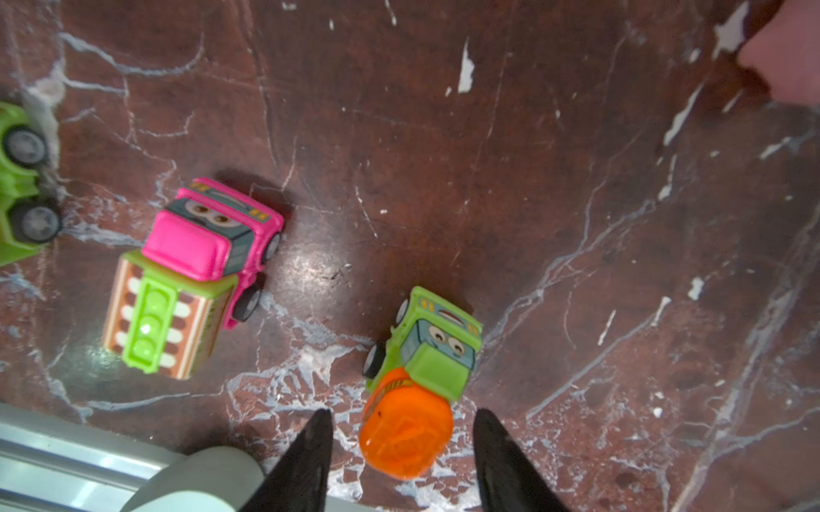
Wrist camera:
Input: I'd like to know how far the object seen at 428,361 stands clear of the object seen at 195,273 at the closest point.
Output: approx. 4.4 cm
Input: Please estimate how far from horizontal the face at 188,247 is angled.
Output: approx. 15 degrees
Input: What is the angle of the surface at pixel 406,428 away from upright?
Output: approx. 83 degrees
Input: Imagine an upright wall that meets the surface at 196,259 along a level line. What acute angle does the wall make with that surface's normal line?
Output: approx. 15 degrees
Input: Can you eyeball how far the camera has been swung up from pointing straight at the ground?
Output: approx. 16 degrees
